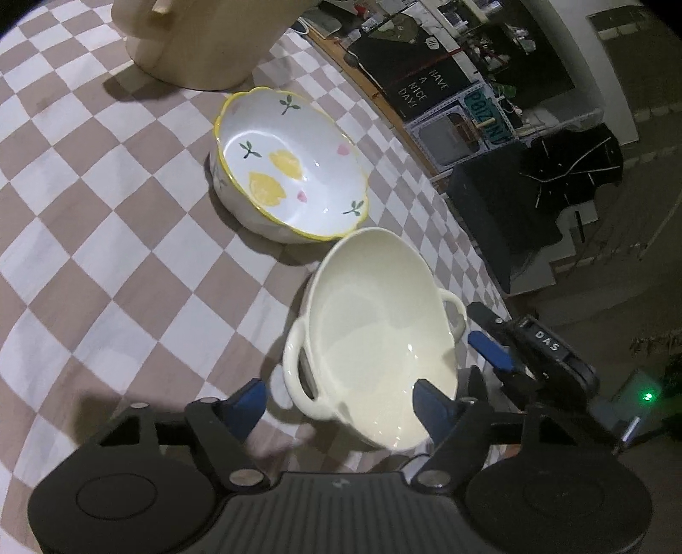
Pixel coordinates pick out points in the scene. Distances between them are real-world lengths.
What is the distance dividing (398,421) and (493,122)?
1.86 metres

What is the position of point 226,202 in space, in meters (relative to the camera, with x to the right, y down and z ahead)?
(-0.080, -0.077, 0.204)

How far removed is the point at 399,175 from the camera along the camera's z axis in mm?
412

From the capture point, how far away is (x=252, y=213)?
19.7 centimetres

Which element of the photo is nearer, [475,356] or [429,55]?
[475,356]

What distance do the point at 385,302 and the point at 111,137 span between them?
276 millimetres

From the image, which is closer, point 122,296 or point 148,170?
point 122,296

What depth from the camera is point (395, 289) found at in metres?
0.30

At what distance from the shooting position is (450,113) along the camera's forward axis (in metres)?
1.50

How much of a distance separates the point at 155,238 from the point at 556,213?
2.15 metres

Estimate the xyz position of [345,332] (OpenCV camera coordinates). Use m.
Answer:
(0.005, 0.017, 0.271)

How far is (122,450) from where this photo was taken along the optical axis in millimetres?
60

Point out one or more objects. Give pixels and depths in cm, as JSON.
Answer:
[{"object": "counter", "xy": [106, 264], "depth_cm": 15.1}]

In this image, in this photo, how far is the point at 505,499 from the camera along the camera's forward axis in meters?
0.05

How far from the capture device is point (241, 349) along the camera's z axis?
8.13 inches

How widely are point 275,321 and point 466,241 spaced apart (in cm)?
41.1

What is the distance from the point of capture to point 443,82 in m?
1.40

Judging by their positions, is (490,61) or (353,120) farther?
(490,61)
